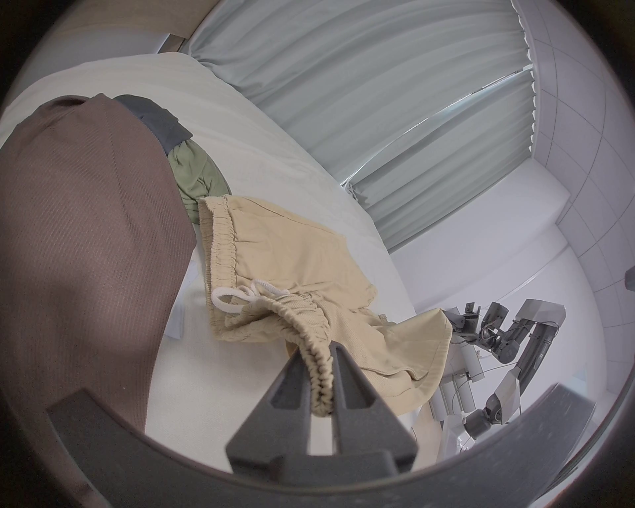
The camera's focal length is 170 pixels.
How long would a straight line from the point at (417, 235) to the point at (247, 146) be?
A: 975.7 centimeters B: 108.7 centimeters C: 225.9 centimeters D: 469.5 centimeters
C: 225.9 centimeters

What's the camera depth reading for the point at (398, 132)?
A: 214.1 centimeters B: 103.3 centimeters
B: 103.3 centimeters

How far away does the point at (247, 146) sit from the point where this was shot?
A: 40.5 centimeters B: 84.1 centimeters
A: 40.5 centimeters

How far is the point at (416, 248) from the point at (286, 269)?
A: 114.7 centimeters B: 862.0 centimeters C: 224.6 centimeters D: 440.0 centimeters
C: 224.6 centimeters

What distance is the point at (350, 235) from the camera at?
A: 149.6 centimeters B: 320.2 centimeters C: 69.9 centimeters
C: 69.9 centimeters

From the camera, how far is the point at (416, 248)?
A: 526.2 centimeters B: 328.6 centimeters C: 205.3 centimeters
C: 205.3 centimeters

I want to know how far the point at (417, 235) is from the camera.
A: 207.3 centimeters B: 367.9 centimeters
A: 207.3 centimeters

